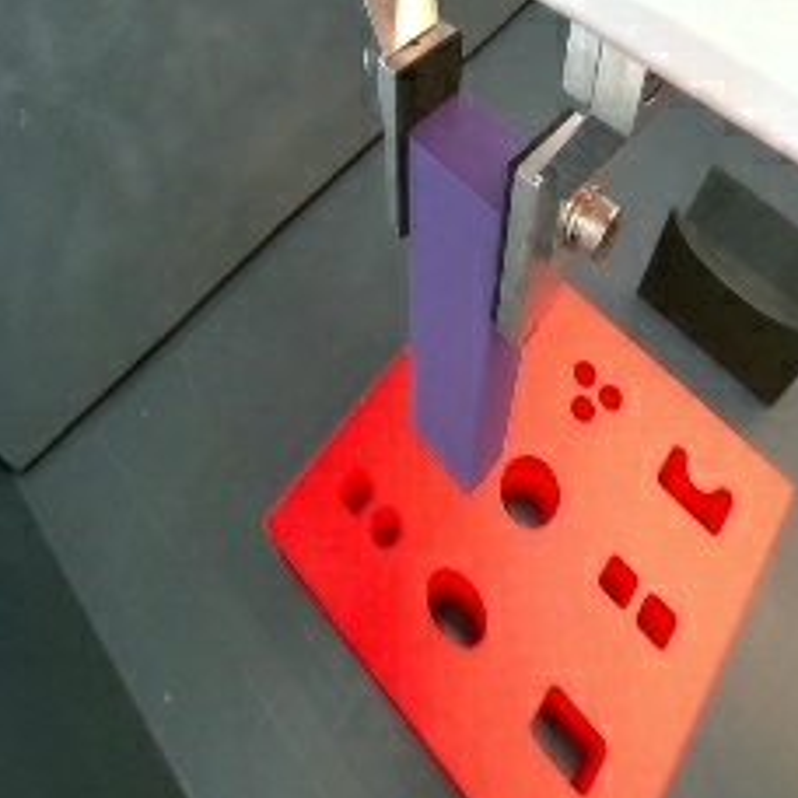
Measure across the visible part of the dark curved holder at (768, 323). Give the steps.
Actual size ≈ 11.1 cm
Opposite edges: (693, 342), (792, 228)
Size in the image = sqrt((792 - 693)^2 + (342 - 228)^2) = 151 px
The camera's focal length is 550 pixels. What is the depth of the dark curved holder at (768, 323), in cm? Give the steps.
Distance = focal length * actual size / size in the image = 550 * 11.1 / 151 = 40.4 cm
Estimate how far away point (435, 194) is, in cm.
14.1
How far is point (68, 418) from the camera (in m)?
0.39
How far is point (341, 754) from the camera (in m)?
0.32
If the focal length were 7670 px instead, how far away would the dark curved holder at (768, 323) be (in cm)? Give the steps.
Distance = focal length * actual size / size in the image = 7670 * 11.1 / 151 = 563.8 cm
